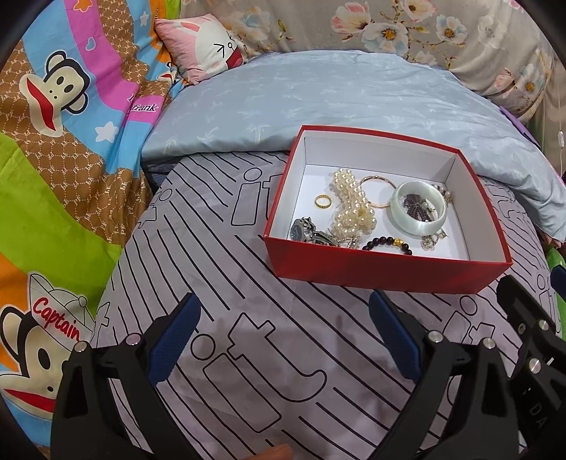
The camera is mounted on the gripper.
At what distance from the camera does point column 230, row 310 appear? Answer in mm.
About 188 mm

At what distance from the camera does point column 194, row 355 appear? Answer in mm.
About 162 mm

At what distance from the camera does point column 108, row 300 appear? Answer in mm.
About 196 mm

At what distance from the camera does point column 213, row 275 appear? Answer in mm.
About 211 mm

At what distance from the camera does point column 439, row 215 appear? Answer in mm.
About 210 mm

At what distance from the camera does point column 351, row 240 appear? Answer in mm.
About 214 mm

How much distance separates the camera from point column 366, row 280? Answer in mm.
About 172 mm

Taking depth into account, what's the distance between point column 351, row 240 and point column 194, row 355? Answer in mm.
About 189 mm

